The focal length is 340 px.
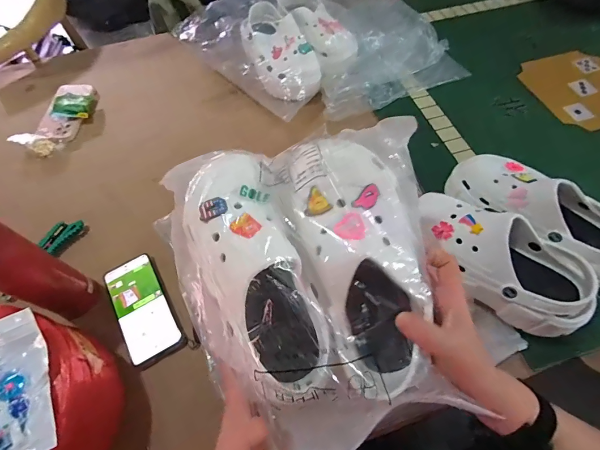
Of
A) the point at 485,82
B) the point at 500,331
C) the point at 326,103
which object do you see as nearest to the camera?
the point at 500,331

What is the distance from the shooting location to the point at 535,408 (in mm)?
337

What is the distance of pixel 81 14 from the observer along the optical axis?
197.6 centimetres

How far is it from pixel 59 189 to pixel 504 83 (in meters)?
1.216

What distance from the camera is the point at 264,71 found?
72.0cm

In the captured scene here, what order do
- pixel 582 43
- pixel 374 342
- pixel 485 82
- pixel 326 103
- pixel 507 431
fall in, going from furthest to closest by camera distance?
pixel 485 82
pixel 582 43
pixel 326 103
pixel 507 431
pixel 374 342

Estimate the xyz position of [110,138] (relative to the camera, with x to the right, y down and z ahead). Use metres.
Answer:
(-0.411, -0.188, 0.733)

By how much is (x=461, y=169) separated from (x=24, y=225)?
0.760 m

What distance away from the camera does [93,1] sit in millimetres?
1983

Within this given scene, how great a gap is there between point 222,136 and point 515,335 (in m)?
0.658

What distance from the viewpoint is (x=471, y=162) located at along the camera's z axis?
0.537m

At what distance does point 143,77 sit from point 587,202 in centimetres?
86.8

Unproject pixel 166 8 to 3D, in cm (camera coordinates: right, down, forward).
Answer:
(-34.6, -56.1, 87.9)

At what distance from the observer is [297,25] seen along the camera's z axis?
2.338 feet

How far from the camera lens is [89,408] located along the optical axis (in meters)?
0.385

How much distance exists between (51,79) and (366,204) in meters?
0.880

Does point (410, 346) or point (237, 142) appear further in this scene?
point (237, 142)

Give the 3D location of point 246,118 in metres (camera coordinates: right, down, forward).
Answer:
(-0.118, -0.237, 0.757)

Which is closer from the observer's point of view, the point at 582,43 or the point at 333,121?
the point at 333,121

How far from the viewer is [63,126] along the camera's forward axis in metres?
0.700

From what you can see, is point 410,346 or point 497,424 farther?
point 497,424

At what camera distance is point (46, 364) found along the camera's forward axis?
35.4cm

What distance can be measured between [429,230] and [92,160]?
0.673 m
